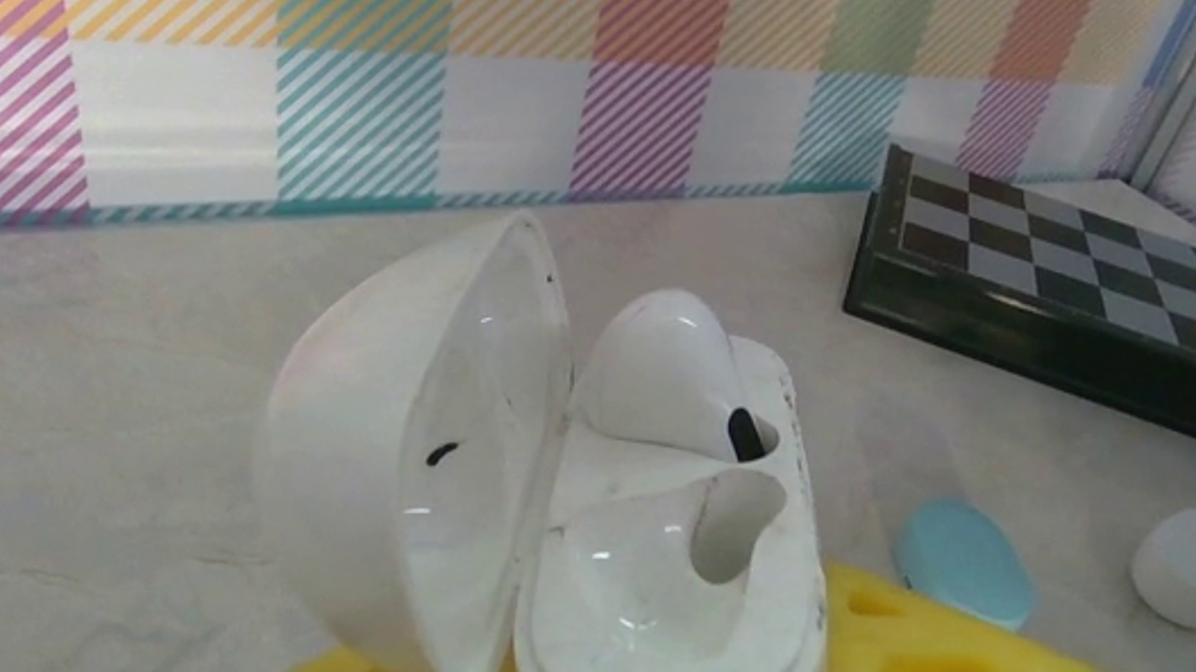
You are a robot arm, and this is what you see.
> After releasing the white earbud at pixel (659, 384), which way in the camera image should the wrist move to get to the lid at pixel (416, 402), right or left?
Left.
> If the two vertical halves of the frame changed places, would the lid be found to the left of the centre line?
No.
